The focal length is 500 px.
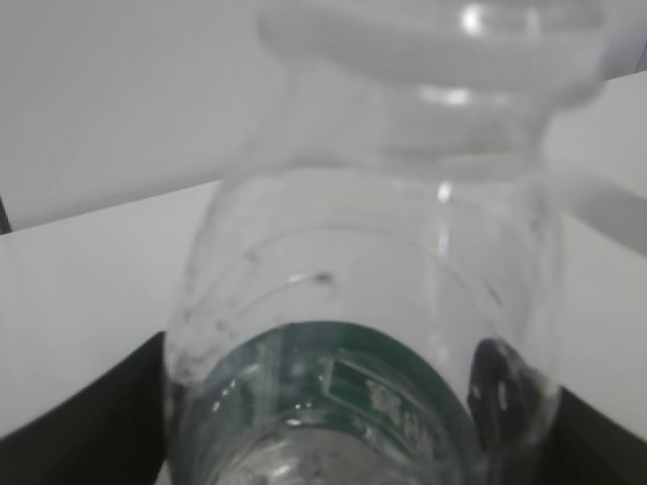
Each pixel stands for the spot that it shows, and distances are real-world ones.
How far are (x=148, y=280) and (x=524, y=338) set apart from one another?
180mm

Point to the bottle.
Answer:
(384, 293)

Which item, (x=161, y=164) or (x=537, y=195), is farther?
(x=537, y=195)

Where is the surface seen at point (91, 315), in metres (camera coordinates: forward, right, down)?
(0.220, -0.102, 0.039)

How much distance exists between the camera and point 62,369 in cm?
19.6

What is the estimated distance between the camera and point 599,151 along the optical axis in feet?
1.340

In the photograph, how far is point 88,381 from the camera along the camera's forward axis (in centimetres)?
19.3

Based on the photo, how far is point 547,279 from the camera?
0.267 meters

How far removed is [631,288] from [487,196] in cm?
10.1

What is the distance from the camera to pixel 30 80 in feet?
0.783

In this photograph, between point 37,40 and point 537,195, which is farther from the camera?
point 537,195

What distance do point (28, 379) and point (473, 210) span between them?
0.834 feet

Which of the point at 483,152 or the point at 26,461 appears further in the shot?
the point at 483,152

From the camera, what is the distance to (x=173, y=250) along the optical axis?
0.261 meters

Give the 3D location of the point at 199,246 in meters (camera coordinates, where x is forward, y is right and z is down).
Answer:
(0.268, -0.067, 0.011)

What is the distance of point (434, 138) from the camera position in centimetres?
39.3

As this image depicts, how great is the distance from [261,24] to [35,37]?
117 millimetres

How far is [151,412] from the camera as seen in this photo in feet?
0.322
